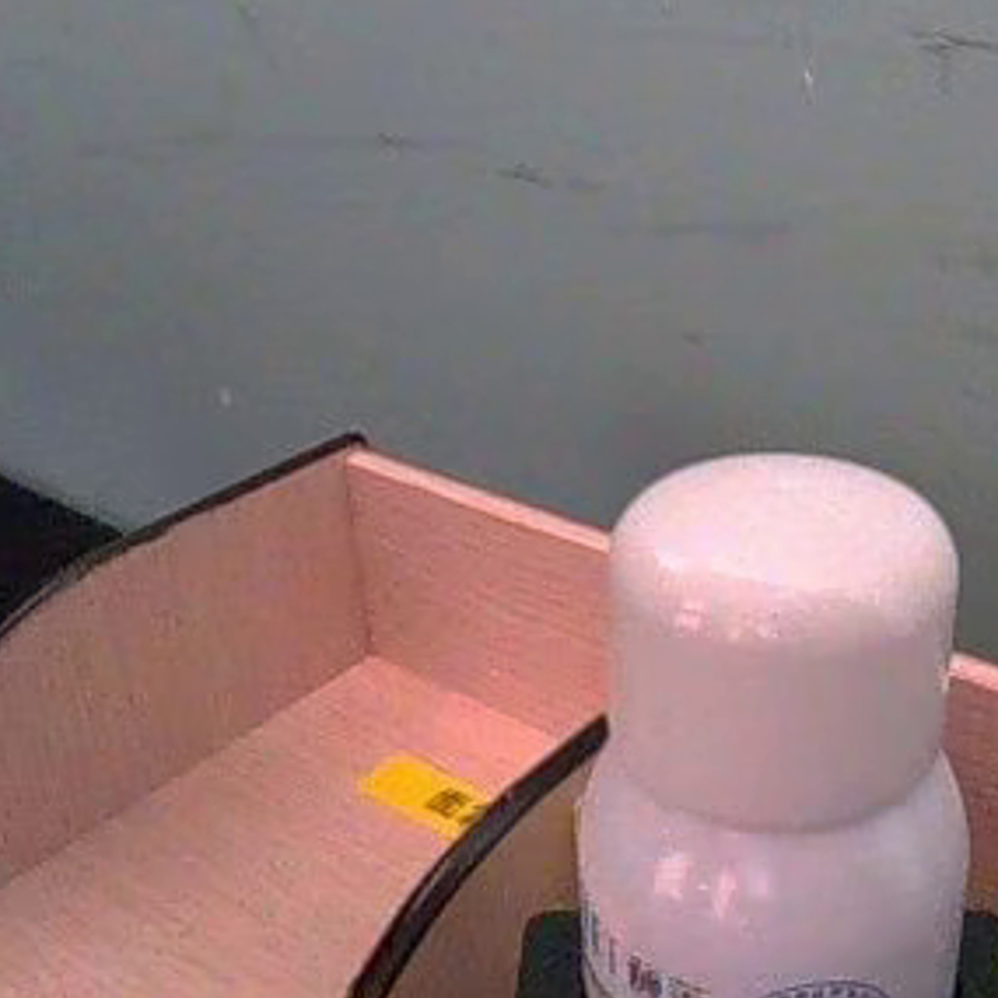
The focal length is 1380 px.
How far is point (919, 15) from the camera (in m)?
0.28
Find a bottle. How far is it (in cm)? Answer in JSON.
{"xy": [768, 814], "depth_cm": 12.2}
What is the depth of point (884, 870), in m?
0.13
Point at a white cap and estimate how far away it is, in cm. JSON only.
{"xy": [786, 586], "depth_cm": 11.5}
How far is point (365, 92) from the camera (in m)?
0.38
